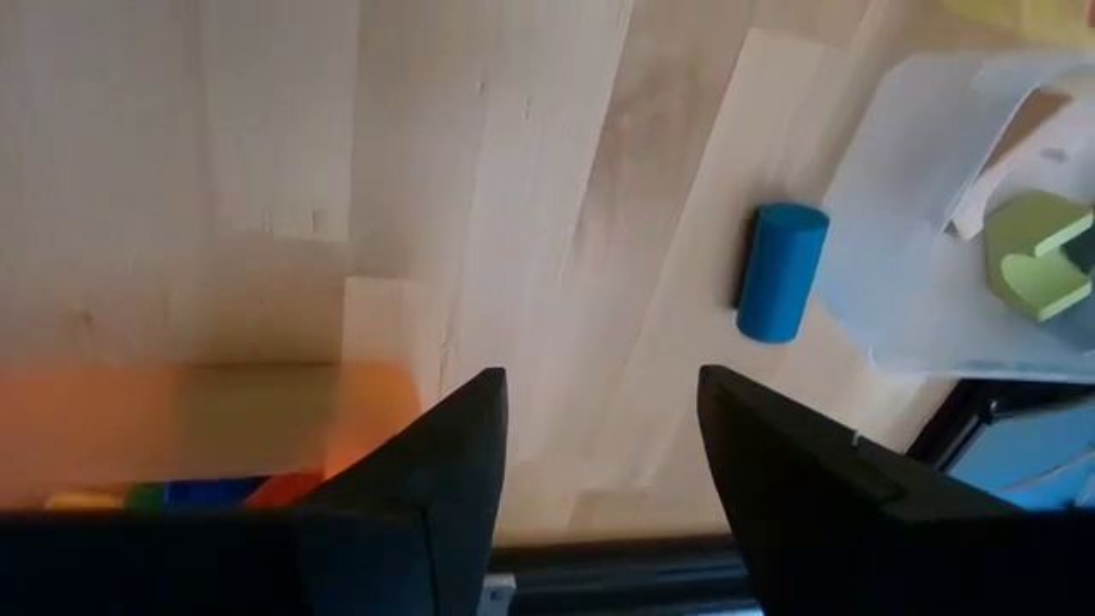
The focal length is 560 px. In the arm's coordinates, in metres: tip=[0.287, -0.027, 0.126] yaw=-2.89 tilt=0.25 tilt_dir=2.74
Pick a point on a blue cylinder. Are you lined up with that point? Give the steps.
Blue cylinder: pixel (779, 271)
Going straight down, the gripper lands at: (508, 192)
Offset right in the image: about 0.118 m
Offset up in the image: about -0.035 m
Image right, in the arm's axes = (cos(yaw), sin(yaw)) = (cos(-2.89), sin(-2.89)) = (-0.969, -0.249)
Image up, in the arm's axes = (-sin(yaw), cos(yaw)) = (0.249, -0.969)
Move = offset right * image right + offset up * image up = 0.118 * (-0.969, -0.249) + (-0.035) * (0.249, -0.969) = (-0.123, 0.005) m
New position = tip + move = (0.287, -0.027) + (-0.123, 0.005) = (0.164, -0.022) m
Distance to move = sqrt((-0.123)^2 + 0.005^2) = 0.123 m
Lined up (within 0.02 m)? 0.123 >= 0.02, so no
